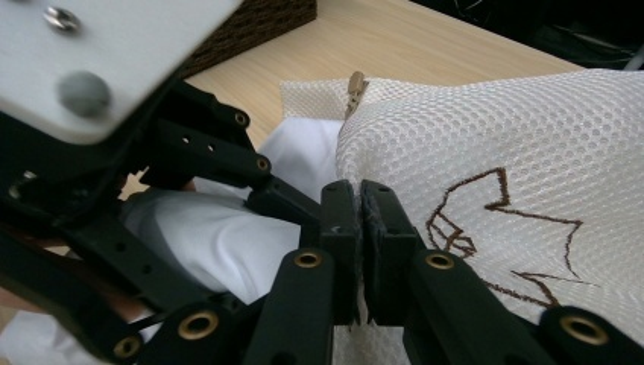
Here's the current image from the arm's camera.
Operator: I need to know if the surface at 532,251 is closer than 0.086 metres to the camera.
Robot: No.
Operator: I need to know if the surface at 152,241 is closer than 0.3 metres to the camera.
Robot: Yes.
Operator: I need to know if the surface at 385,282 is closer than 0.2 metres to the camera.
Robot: Yes.
